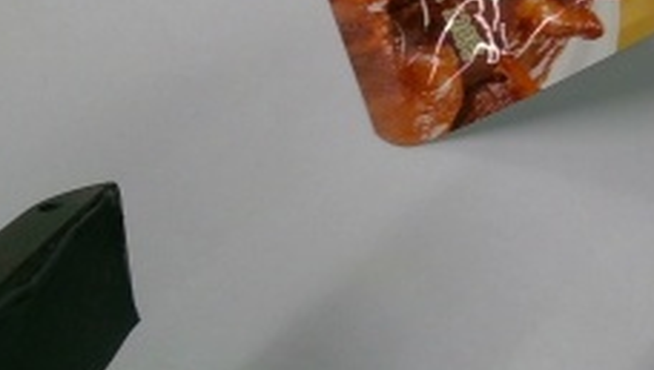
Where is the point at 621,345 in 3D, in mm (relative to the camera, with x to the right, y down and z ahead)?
(73, 40, 153)

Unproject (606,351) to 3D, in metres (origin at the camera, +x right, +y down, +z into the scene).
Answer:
(0.069, 0.041, 0.152)

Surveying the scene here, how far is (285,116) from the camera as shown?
18.4 cm

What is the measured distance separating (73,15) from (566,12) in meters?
0.15

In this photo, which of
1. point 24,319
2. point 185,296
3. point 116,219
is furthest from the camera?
point 185,296

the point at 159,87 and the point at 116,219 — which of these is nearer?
the point at 116,219

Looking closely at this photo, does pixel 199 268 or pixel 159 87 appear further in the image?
pixel 159 87

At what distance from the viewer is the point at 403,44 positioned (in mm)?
191

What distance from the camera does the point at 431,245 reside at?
16.5 cm

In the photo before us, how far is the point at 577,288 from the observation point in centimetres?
16.0

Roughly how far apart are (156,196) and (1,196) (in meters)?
0.04

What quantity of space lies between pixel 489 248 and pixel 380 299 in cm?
3.3

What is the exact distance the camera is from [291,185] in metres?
0.17

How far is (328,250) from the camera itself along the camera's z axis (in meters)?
0.16

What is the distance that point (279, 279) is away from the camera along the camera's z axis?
15.9 centimetres

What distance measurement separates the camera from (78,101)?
184 millimetres

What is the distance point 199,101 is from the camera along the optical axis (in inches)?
7.29

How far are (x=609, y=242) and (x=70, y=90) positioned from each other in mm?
160

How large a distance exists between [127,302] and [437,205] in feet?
0.32

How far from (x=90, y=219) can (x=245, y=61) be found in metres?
0.12

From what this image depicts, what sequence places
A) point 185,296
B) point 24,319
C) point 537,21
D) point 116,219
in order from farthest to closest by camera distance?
point 537,21 → point 185,296 → point 116,219 → point 24,319

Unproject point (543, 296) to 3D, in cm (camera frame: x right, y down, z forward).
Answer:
(5.6, 2.9, 15.9)

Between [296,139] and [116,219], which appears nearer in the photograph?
[116,219]
